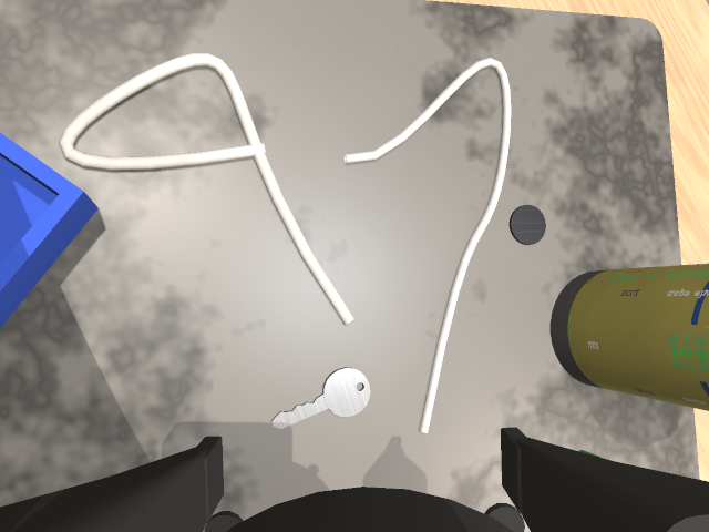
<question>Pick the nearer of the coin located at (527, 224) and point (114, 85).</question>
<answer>point (114, 85)</answer>
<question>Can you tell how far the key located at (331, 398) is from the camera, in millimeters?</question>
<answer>about 276 millimeters</answer>
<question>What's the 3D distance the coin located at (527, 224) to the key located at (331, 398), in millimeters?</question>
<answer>about 137 millimeters</answer>
